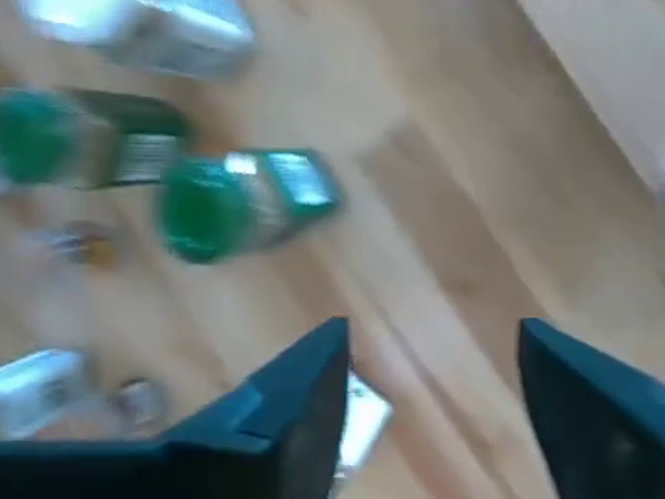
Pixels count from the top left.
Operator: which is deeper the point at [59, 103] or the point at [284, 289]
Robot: The point at [284, 289].
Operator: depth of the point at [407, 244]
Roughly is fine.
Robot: 0.29 m.
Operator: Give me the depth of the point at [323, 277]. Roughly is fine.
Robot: 0.32 m.
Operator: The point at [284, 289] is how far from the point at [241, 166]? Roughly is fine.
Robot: 0.12 m.
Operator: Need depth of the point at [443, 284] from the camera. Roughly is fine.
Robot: 0.29 m.
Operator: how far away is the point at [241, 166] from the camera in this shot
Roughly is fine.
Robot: 0.23 m.
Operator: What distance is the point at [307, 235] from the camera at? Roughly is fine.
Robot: 0.32 m.
